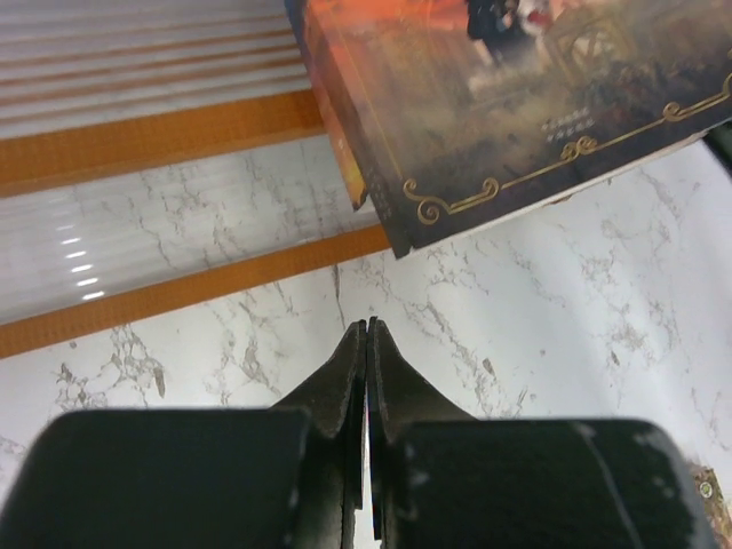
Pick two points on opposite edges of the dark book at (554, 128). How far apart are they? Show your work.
Real span ≈ 14.3 cm
Edges: (328, 128), (707, 128)
Span in the image = 707 − 328 = 379 px
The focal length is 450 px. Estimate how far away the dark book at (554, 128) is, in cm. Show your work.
Distance = focal length × real span ÷ span in the image = 450 × 14.3 ÷ 379 = 17.0 cm
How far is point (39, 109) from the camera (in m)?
0.311
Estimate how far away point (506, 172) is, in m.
0.158
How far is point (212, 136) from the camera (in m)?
0.187
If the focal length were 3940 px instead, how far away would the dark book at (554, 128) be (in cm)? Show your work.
Distance = focal length × real span ÷ span in the image = 3940 × 14.3 ÷ 379 = 148.7 cm
